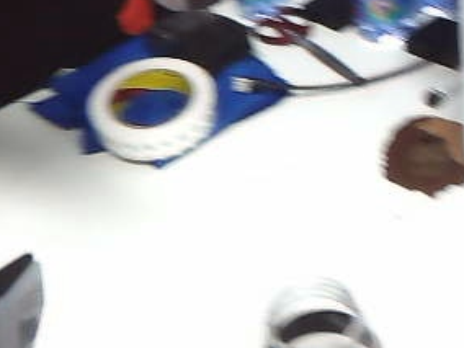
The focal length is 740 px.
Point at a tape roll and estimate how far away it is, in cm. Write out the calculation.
Location: (167, 139)
Endpoints: (87, 109), (214, 109)
Size in pixels = 214 - 87 = 127 px
Real size: about 12.1 cm
Distance from the camera = focal length * real size / size in pixels = 740 * 12.1 / 127 = 70.5 cm
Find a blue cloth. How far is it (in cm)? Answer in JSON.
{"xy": [152, 107], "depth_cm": 72.0}
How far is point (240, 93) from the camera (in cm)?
75.2
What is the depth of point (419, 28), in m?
0.812
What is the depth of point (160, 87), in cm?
75.2
